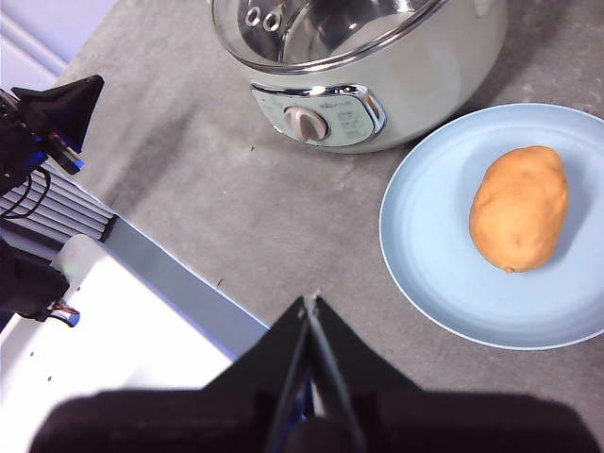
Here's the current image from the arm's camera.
Query: which is deeper the steamer or the potato
Tell me briefly.
Result: The steamer is the farther one.
Query: Measure the potato for me, longest side. (in cm) Tell me briefly.
Result: close to 9.2cm
Query: what is distance of the plate to the camera
(in cm) Tell me briefly.
Result: Roughly 35.6cm from the viewpoint.
